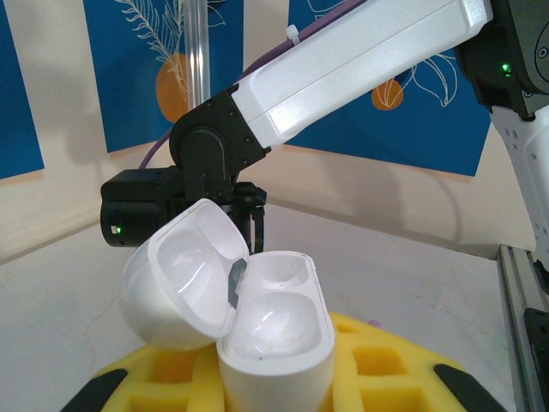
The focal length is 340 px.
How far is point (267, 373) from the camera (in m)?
0.051
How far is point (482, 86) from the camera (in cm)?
27.9
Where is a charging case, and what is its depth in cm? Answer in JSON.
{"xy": [274, 330], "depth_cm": 6.0}
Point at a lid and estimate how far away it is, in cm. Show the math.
Pixel: (180, 283)
Edge pixels: (152, 236), (226, 334)
Size in the image = sqrt((226 - 152)^2 + (334 - 236)^2) = 123 px
Physical size ≈ 2.2 cm
Distance from the camera = focal length * physical size / size in the image = 340 * 2.2 / 123 = 6.1 cm
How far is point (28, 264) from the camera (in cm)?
53.2
